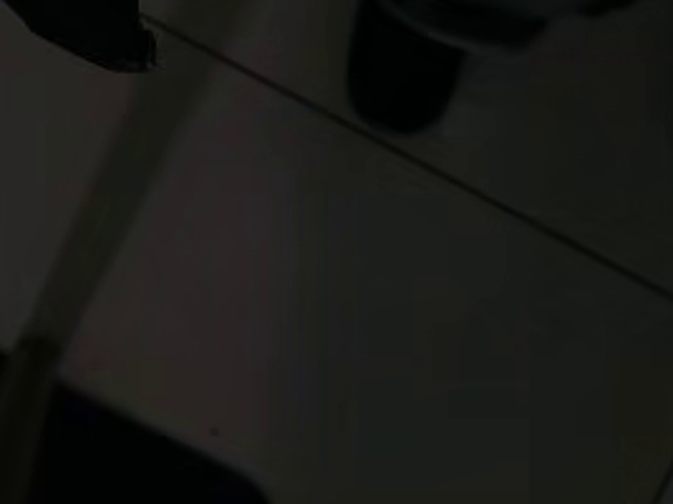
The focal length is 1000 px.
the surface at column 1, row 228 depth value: 26 inches
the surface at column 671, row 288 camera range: 26 inches
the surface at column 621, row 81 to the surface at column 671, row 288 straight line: 5 inches
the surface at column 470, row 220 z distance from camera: 26 inches
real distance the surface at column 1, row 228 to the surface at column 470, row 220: 12 inches
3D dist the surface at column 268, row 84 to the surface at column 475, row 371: 9 inches
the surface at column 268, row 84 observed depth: 25 inches
